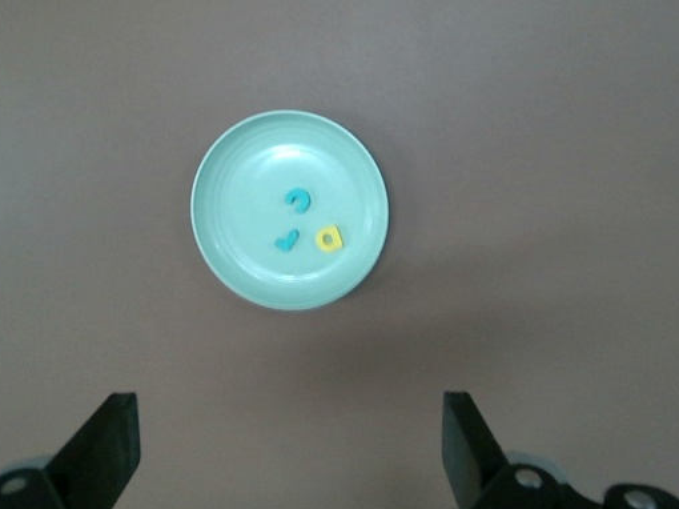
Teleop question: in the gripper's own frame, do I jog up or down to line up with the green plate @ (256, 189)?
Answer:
up
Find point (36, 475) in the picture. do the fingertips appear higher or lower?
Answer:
higher
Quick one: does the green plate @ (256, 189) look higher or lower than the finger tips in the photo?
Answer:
higher
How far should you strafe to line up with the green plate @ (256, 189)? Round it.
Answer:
6 centimetres to the left
